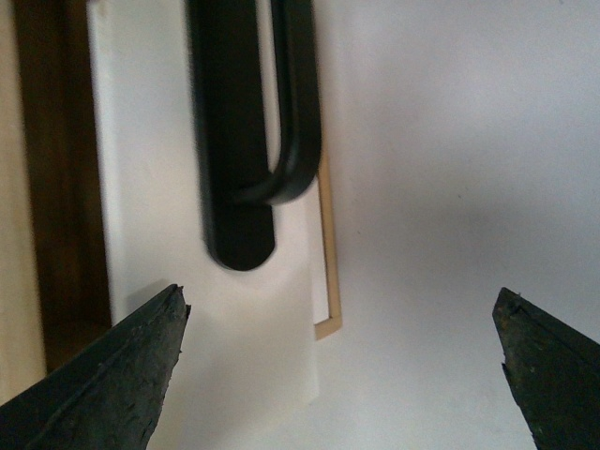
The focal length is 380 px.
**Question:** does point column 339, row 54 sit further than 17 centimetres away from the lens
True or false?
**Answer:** True

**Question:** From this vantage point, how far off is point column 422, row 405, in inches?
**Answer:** 10.0 inches

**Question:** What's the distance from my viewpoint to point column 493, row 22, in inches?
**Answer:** 8.3 inches

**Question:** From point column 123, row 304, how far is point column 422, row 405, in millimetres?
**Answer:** 225 millimetres

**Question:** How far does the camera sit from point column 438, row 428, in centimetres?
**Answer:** 24.8 centimetres

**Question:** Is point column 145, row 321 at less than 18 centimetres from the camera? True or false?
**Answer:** True

